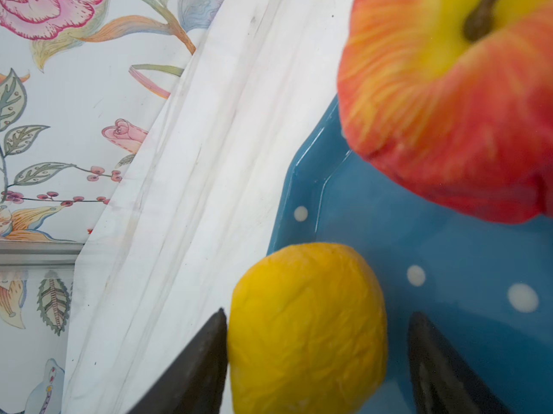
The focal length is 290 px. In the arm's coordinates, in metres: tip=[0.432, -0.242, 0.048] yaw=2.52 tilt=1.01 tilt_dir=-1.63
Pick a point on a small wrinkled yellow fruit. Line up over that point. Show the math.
Small wrinkled yellow fruit: at (307, 318)
Where the gripper would land: (319, 329)
Offset right in the image ≈ 0.014 m (as if seen from straight overhead; perspective puts the point's pixel left of the landing spot)
Offset up in the image ≈ 0.006 m
Image right, in the arm's axes = (cos(yaw), sin(yaw)) = (cos(2.52), sin(2.52)) = (-0.813, 0.582)
Image up, in the arm's axes = (-sin(yaw), cos(yaw)) = (-0.582, -0.813)
Move = offset right × image right + offset up × image up = 0.014 × (-0.813, 0.582) + 0.006 × (-0.582, -0.813) = (-0.015, 0.003) m
Target = tip + move = (0.432, -0.242) + (-0.015, 0.003) = (0.417, -0.239) m
Distance to move = √((-0.015)² + 0.003²) = 0.015 m
Lined up already (within 0.02 m)? 0.015 < 0.02, so yes
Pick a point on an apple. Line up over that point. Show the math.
Apple: at (537, 54)
Where the gripper would land: (319, 329)
Offset right in the image ≈ 0.071 m
Offset up in the image ≈ 0.043 m
Image right, in the arm's axes = (cos(yaw), sin(yaw)) = (cos(2.52), sin(2.52)) = (-0.813, 0.582)
Image up, in the arm's axes = (-sin(yaw), cos(yaw)) = (-0.582, -0.813)
Move = offset right × image right + offset up × image up = 0.071 × (-0.813, 0.582) + 0.043 × (-0.582, -0.813) = (-0.083, 0.006) m
Target = tip + move = (0.432, -0.242) + (-0.083, 0.006) = (0.349, -0.236) m
Distance to move = √((-0.083)² + 0.006²) = 0.083 m
Lined up already (within 0.02 m)? 0.083 ≥ 0.02, so no
